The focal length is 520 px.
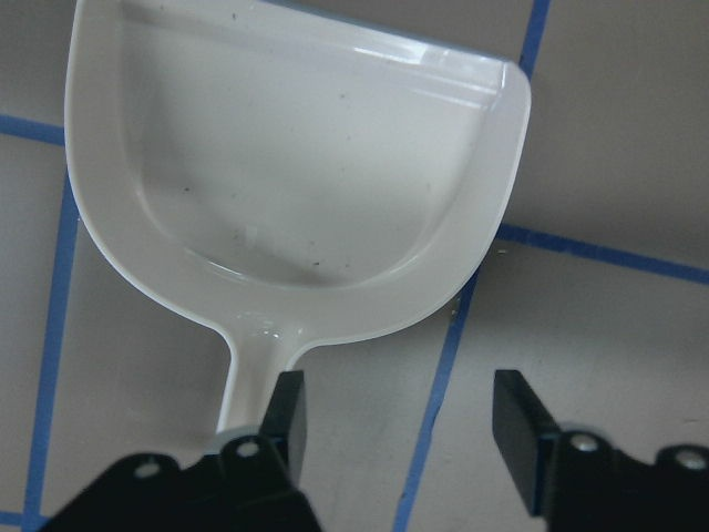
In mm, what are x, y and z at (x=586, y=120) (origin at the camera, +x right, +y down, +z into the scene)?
(137, -89, 318)

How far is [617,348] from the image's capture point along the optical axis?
1.151ft

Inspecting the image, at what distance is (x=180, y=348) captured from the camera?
0.313 meters

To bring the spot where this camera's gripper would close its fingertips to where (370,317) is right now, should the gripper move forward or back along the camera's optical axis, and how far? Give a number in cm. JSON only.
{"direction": "forward", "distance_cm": 12.1}

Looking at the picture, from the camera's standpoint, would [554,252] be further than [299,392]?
Yes

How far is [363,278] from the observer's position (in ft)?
1.020

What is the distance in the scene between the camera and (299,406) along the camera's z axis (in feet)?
0.453

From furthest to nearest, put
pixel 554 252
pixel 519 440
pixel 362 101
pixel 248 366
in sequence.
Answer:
pixel 554 252 → pixel 362 101 → pixel 248 366 → pixel 519 440

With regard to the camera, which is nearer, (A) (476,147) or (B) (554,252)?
(A) (476,147)

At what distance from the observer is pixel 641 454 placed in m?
0.370

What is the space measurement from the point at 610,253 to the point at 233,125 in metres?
0.249

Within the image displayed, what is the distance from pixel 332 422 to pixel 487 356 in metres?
0.110

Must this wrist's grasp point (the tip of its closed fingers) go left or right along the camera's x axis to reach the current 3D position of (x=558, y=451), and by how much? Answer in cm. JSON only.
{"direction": "right", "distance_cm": 2.8}

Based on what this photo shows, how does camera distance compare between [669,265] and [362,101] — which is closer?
[362,101]

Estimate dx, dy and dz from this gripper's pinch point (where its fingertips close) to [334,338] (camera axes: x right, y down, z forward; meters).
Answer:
(-0.027, 0.000, 0.113)

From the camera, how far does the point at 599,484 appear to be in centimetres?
8.8

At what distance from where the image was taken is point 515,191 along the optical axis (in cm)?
32.1

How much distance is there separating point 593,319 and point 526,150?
12.2 centimetres

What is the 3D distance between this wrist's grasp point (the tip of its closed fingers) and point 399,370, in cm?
17.7

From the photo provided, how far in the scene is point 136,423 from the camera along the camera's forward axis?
31.8 cm

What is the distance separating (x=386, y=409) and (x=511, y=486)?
10.9 cm

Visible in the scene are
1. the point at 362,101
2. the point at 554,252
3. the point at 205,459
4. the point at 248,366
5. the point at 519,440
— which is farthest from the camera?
the point at 554,252

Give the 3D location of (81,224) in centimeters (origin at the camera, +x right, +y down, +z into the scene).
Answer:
(-15.9, -2.3, 29.2)

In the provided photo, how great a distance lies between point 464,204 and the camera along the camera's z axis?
303 mm

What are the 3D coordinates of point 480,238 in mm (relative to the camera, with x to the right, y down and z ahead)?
(64, -14, 284)

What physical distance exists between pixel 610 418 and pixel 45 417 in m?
0.368

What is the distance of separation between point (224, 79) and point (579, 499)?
271mm
